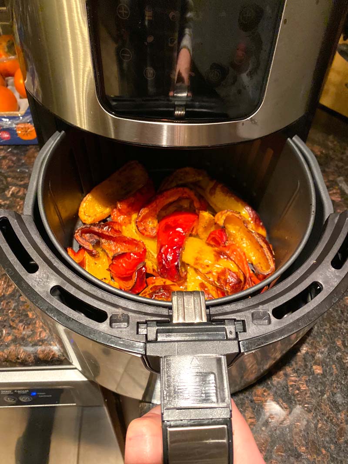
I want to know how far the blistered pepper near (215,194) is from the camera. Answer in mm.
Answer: Approx. 431 mm.
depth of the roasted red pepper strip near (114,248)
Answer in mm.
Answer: Approx. 383 mm.
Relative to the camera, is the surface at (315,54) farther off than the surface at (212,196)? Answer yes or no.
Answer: No.
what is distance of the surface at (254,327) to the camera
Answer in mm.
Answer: Approx. 281 mm.
